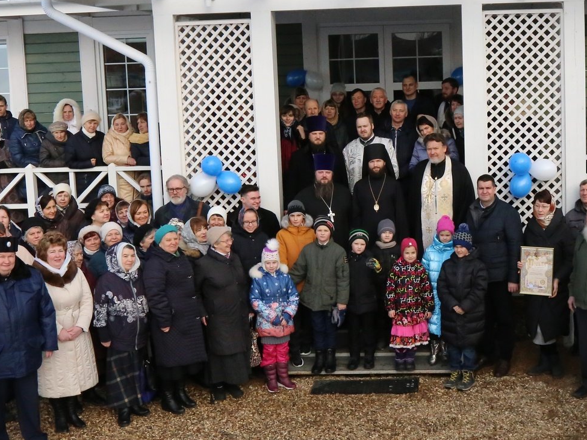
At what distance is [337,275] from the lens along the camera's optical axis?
807 cm

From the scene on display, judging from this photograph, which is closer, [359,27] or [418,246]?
[418,246]

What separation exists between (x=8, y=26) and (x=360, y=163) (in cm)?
608

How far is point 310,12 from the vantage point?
36.8 feet

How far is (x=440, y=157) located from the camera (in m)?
8.43

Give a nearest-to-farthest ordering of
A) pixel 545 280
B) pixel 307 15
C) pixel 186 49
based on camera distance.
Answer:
pixel 545 280 < pixel 186 49 < pixel 307 15

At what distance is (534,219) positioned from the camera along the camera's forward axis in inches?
311

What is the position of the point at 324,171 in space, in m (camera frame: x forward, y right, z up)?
(8.58, 0.30, 0.47)

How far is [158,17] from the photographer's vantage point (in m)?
8.96

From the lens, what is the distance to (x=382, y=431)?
709cm

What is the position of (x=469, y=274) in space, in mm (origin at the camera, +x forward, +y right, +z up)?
(7763, 1582, -495)

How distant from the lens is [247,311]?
8014 mm

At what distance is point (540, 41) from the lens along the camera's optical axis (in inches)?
334

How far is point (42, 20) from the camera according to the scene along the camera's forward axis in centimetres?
1231

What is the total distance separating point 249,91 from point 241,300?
7.61ft

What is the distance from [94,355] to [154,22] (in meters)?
3.37

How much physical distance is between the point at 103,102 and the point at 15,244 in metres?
5.69

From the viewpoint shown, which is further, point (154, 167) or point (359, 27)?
point (359, 27)

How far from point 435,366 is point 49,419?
344 centimetres

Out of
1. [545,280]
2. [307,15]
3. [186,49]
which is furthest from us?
[307,15]

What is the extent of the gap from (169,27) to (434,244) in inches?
137

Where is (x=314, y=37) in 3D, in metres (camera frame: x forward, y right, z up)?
(11.74, 0.28, 2.47)
